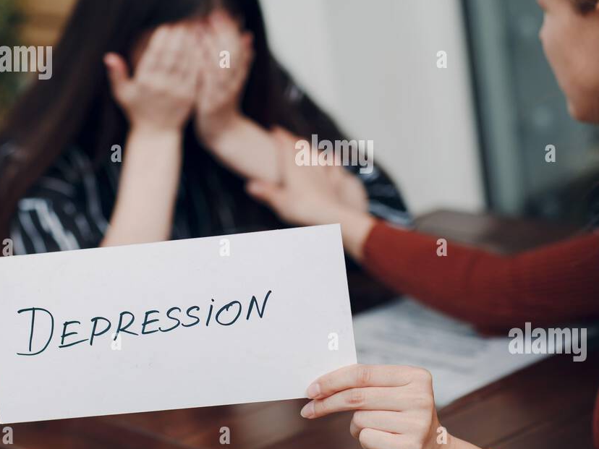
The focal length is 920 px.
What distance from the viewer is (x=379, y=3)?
2.47 m

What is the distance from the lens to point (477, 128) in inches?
102

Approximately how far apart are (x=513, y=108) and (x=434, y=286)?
1.48m

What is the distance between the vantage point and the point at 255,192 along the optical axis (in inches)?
53.7

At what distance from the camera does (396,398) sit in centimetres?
74

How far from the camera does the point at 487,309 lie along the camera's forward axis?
1.18 metres

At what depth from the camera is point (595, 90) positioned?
0.90 metres

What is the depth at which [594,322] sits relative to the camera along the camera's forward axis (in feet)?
3.97

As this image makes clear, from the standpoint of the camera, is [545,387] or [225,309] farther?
[545,387]

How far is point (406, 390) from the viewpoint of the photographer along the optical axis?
739 mm

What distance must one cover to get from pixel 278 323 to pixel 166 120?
2.08ft

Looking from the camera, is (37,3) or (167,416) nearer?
(167,416)

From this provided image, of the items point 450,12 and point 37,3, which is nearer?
point 450,12

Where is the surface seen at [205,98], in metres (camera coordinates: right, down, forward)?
(-0.14, -0.18, 1.34)

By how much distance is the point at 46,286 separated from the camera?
731 millimetres

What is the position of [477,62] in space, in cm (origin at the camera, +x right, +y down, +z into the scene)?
(50, -46, 256)

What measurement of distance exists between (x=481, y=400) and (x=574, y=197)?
1.75 meters

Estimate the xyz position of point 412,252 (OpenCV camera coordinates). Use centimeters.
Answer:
(15, 4, 125)

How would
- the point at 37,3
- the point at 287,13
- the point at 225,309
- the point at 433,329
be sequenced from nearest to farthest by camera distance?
the point at 225,309
the point at 433,329
the point at 287,13
the point at 37,3

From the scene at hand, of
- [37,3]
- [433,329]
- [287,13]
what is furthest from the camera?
[37,3]

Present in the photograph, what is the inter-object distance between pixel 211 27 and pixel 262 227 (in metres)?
0.35

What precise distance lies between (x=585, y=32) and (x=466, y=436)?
16.5 inches

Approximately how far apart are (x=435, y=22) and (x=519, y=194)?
22.3 inches
